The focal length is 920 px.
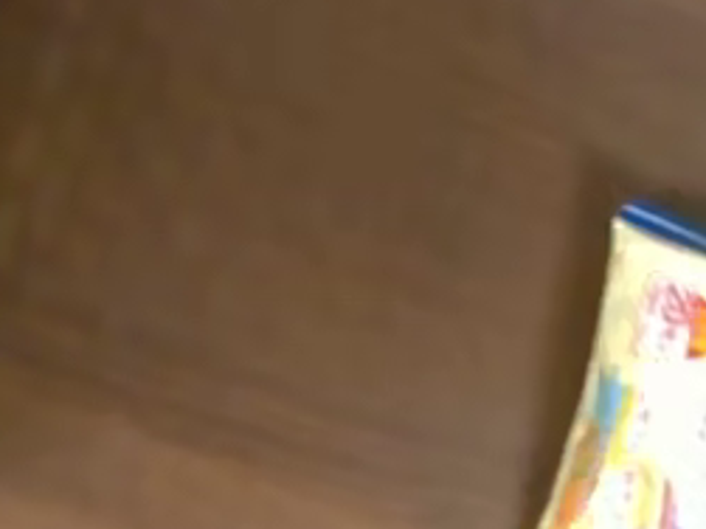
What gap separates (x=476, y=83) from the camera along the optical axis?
45.7cm

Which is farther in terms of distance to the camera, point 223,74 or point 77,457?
point 223,74

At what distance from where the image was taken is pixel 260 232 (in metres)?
0.43

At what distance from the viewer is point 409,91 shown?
0.45 metres

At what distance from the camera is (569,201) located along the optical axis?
1.496ft

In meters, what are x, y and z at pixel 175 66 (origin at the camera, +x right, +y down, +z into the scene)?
(-0.085, -0.094, 0.437)

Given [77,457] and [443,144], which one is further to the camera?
[443,144]

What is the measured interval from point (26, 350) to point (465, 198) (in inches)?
8.63

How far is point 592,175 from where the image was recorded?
1.507ft

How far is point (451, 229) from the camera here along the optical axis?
44.6cm

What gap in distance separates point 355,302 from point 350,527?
105 mm

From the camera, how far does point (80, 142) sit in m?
0.43

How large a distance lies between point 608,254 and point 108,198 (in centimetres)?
24.0

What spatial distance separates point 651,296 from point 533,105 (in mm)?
109

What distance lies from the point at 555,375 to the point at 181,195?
0.20m

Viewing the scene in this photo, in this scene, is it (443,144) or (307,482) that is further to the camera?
(443,144)

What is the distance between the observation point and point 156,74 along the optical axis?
1.427 feet

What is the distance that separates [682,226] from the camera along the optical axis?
1.441 feet

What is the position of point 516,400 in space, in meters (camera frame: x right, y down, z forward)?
(0.076, 0.065, 0.440)

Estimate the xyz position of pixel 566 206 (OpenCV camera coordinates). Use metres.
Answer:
(0.100, -0.027, 0.455)

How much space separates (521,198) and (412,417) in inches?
4.62
